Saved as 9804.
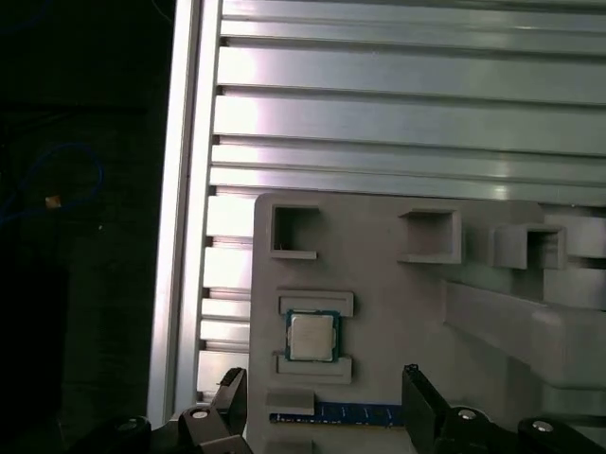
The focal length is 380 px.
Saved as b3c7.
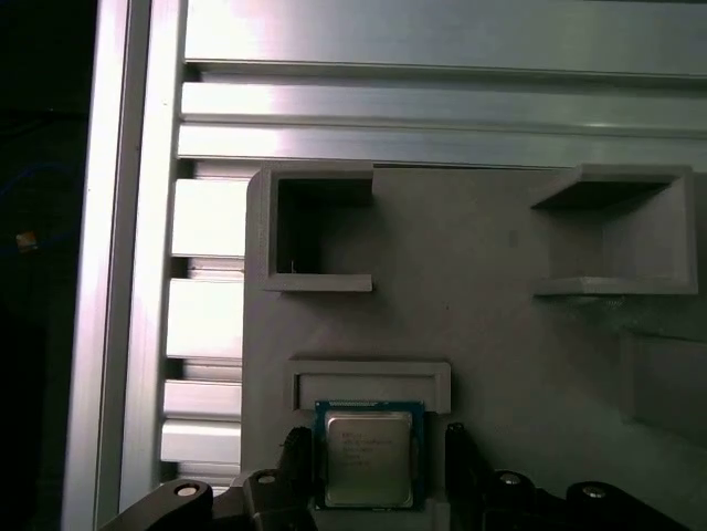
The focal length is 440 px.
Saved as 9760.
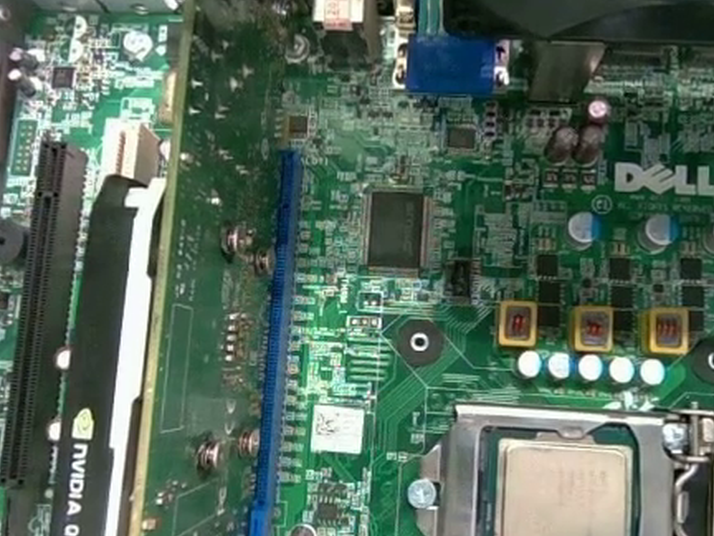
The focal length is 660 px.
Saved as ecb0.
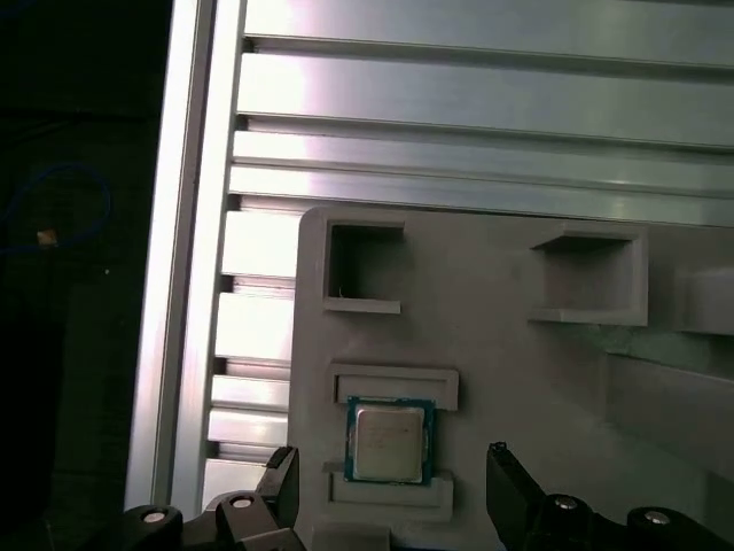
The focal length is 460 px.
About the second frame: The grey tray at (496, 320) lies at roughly 16.2 cm from the camera.
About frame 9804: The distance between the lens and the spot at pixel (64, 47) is 118.9 cm.
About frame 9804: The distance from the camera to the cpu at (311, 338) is 26.7 cm.
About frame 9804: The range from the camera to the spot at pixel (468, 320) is 23.7 cm.
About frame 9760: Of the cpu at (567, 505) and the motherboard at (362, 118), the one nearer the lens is the cpu.
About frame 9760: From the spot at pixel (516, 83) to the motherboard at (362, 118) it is 4.2 cm.
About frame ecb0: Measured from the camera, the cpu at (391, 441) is 19.5 cm away.
